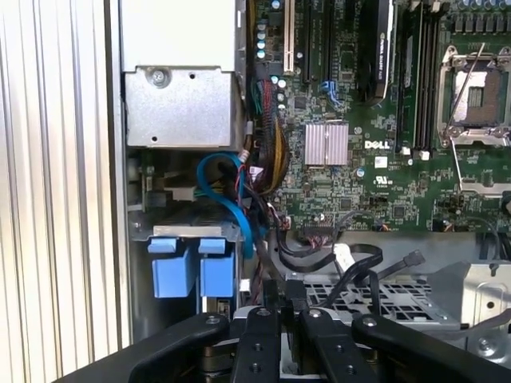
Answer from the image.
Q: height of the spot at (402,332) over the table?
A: about 25.5 cm
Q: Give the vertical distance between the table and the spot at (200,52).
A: about 16.2 cm
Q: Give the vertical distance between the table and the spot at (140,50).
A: about 16.3 cm
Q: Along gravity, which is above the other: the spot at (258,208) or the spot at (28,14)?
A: the spot at (258,208)
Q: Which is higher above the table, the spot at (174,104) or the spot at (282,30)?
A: the spot at (174,104)
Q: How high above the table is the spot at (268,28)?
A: about 2.0 cm
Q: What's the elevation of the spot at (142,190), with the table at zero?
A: about 13.9 cm
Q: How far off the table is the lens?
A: about 34.9 cm
